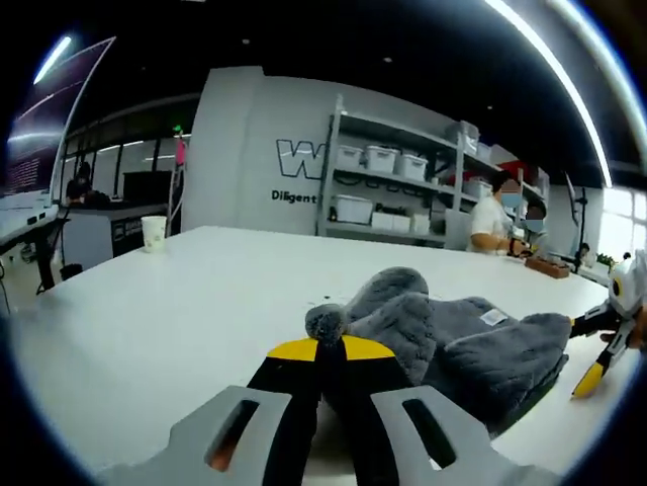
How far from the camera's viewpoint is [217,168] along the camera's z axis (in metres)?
2.138

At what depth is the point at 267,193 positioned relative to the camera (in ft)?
8.033

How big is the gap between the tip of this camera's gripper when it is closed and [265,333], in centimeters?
12.8

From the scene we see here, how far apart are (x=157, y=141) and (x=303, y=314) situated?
381.0 centimetres

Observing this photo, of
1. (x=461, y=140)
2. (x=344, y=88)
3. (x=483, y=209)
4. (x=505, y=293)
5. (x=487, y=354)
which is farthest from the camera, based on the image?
(x=344, y=88)

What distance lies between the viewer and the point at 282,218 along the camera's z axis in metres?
2.540

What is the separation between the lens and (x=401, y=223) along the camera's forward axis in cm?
236.5

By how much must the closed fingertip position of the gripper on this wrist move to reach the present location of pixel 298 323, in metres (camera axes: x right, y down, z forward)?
(-0.034, 0.050, 0.129)

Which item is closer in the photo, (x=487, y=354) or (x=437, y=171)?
(x=487, y=354)

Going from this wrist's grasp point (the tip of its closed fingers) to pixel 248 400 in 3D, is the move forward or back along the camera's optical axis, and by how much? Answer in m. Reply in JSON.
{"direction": "back", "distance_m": 0.067}

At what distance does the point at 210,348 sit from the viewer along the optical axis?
17.2cm

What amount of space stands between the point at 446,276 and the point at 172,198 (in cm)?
261.3

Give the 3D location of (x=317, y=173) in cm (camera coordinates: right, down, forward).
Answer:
(-12.0, -83.1, 250.6)

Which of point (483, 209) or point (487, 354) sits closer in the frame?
point (487, 354)

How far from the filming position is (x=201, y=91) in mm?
2210

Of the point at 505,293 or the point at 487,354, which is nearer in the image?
the point at 487,354

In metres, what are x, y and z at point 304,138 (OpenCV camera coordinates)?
(-0.281, -1.271, 2.397)

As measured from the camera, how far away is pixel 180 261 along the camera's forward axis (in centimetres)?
38.4

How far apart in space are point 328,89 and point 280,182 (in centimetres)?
141.5

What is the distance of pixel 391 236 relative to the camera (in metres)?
2.746

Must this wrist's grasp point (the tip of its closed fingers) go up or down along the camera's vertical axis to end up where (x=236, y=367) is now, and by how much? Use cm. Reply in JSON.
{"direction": "down", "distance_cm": 6.2}

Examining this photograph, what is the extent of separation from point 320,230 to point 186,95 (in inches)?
118.08

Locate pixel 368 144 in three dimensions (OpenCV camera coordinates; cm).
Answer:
(51.2, -123.7, 248.0)

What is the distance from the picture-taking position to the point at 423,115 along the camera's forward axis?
8.345ft

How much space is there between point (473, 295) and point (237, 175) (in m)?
2.462

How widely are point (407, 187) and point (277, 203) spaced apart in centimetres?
170.2

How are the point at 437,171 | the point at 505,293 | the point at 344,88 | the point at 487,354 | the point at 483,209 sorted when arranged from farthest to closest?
the point at 437,171 > the point at 344,88 > the point at 483,209 > the point at 505,293 > the point at 487,354
